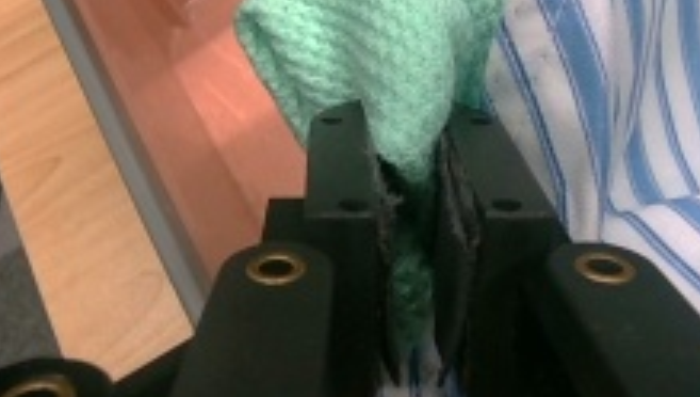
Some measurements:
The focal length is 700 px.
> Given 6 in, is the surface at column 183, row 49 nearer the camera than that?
Nope
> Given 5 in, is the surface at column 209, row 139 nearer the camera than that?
Nope
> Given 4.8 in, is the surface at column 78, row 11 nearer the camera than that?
Nope
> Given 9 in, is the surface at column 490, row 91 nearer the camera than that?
Yep
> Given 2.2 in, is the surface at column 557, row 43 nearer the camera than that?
Nope
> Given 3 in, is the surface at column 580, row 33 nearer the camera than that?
Nope
